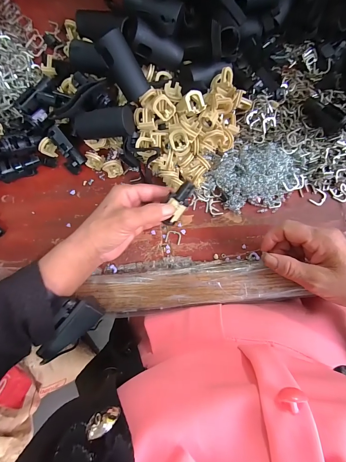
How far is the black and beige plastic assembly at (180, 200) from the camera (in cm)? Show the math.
Edges: (189, 181), (166, 225)
True size ≈ 5.4 cm
Size in pixels = √((189 - 166)² + (225 - 181)²) = 50 px
Focal length ≈ 240 px
Depth = focal length · true size / size in pixels = 240 · 5.4 / 50 = 25.9 cm
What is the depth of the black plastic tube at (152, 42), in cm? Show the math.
Edges: (123, 26), (180, 64)
True size ≈ 7.8 cm
Size in pixels = √((180 - 123)² + (64 - 26)²) = 69 px
Depth = focal length · true size / size in pixels = 240 · 7.8 / 69 = 27.1 cm
